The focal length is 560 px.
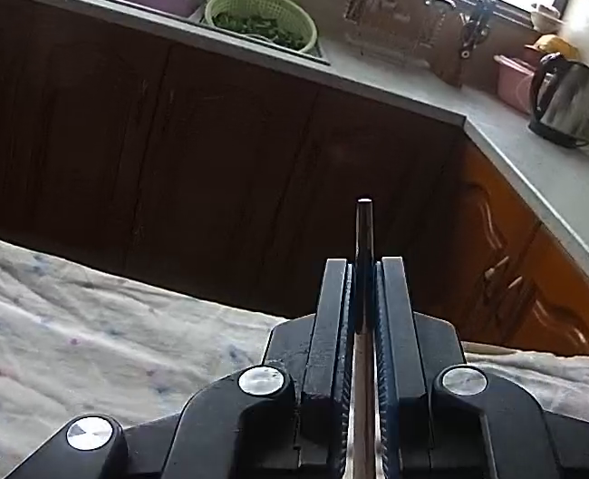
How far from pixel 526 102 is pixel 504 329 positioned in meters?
0.806

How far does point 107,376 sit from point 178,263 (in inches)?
42.29

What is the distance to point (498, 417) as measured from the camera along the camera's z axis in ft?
0.228

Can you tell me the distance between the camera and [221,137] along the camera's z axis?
1.274 metres

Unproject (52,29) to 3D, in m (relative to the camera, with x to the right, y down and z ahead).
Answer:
(-0.564, -0.447, 1.124)

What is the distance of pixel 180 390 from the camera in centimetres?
40.2

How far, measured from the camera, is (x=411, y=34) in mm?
1522

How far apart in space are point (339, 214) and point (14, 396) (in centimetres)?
109.7

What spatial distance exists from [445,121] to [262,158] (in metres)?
0.439

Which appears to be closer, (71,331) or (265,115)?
(71,331)

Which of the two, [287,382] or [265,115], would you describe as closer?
[287,382]

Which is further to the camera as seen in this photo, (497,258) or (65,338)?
(497,258)

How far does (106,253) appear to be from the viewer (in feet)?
4.695

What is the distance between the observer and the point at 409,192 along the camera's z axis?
4.417 feet

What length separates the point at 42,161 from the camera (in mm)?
1292

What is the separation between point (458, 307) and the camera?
111.9 centimetres

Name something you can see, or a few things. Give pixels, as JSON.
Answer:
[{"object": "thin dark metal chopstick", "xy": [362, 444]}]

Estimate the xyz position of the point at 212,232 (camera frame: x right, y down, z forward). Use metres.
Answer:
(-0.206, -0.014, 1.405)
